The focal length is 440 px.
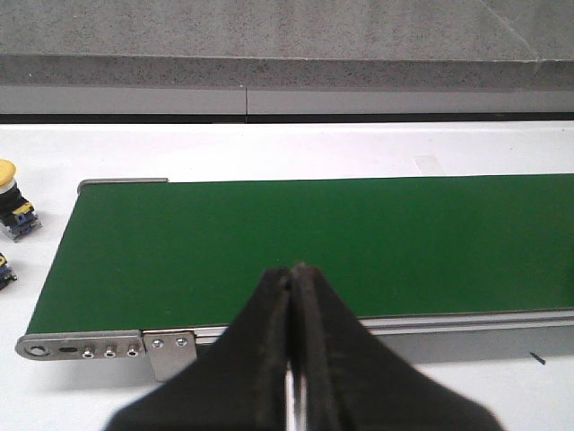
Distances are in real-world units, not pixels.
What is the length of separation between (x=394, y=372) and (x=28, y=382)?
0.360 metres

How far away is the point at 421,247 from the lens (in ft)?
1.182

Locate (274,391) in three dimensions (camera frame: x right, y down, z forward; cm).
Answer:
(-0.2, 3.0, 6.7)

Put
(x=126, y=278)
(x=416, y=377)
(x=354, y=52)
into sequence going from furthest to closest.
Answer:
(x=354, y=52) > (x=126, y=278) > (x=416, y=377)

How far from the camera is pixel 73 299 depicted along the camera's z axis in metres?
0.312

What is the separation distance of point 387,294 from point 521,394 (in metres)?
0.136

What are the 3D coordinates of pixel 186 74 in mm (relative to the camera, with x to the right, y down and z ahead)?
(-125, -148, 543)

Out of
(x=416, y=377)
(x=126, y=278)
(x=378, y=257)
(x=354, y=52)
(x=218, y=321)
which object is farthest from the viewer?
(x=354, y=52)

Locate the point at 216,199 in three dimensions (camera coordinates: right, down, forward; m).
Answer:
(-0.063, 0.004, 0.391)

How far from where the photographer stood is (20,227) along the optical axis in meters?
0.427

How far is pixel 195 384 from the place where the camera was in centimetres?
6.5

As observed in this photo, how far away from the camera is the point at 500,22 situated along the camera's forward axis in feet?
2.127

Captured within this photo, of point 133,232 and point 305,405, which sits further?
point 133,232

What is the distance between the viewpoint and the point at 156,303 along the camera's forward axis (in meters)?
0.313

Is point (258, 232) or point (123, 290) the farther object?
point (258, 232)

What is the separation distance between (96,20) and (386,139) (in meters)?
0.415

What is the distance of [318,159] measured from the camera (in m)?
0.549

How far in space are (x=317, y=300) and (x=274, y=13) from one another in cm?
61.1

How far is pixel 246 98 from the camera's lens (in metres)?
0.581

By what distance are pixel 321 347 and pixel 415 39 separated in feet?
1.930

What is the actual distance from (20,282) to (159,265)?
6.23 inches

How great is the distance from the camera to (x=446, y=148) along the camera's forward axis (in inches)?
22.69

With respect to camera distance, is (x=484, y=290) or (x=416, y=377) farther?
(x=484, y=290)
